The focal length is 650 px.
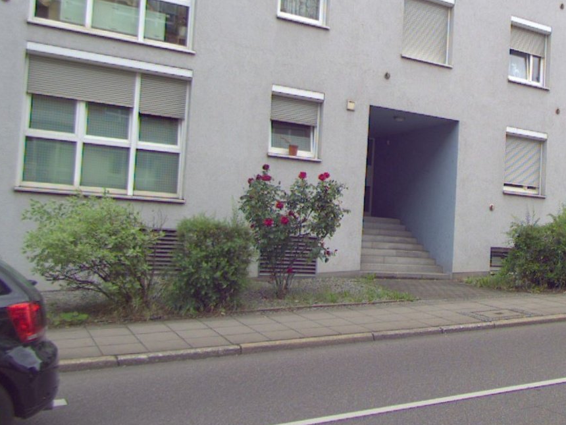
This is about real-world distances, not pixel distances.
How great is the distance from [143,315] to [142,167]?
3857 millimetres

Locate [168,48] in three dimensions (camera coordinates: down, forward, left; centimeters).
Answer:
(-295, 1255, 208)

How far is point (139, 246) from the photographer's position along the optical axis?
10064 mm

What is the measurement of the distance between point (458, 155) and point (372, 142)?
3938 millimetres

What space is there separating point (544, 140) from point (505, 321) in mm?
8300

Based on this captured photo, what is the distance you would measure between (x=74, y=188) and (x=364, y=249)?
719cm

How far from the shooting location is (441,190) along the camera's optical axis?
1547 centimetres

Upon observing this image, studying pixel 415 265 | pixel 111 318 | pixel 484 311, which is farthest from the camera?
pixel 415 265

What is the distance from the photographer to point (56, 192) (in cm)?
1187

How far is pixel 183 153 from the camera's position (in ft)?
41.7

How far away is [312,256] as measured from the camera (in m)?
13.7

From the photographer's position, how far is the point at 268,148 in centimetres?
1334

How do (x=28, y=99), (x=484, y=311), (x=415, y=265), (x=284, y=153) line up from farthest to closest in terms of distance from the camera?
(x=415, y=265)
(x=284, y=153)
(x=28, y=99)
(x=484, y=311)

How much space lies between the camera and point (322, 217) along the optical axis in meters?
11.2

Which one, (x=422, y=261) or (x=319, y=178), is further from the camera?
(x=422, y=261)

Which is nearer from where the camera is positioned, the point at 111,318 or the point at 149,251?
the point at 111,318

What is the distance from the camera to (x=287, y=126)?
15.5 m

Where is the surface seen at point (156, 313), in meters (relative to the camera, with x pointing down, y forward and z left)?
(1.40, 9.79, 1.79)

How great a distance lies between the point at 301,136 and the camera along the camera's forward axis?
1389 cm

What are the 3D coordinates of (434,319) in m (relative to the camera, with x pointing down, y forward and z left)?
(1.54, 9.51, -2.26)

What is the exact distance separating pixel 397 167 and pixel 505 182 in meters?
3.02

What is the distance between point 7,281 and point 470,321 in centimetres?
653

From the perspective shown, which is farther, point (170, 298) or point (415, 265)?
point (415, 265)
